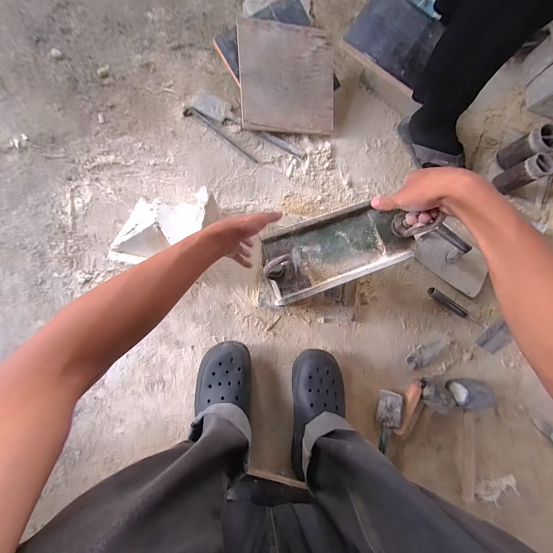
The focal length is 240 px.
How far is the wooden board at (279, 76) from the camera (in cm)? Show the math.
Edges: (284, 23), (284, 132)
Actual size ≈ 28.6 cm
Apparent size = 132 − 23 = 109 px
Depth = focal length × actual size ÷ apparent size = 240 × 28.6 ÷ 109 = 63.0 cm
